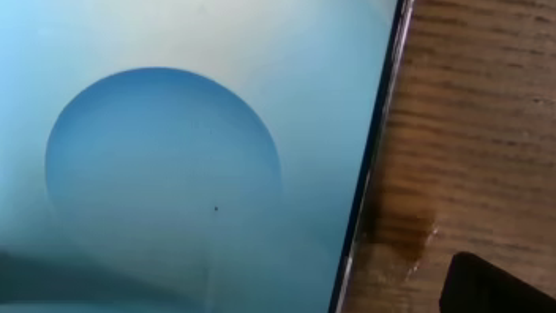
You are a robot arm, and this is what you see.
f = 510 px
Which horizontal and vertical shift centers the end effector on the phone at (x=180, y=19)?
0.2 in left / 1.8 in up
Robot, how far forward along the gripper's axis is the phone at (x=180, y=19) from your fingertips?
about 0.4 in
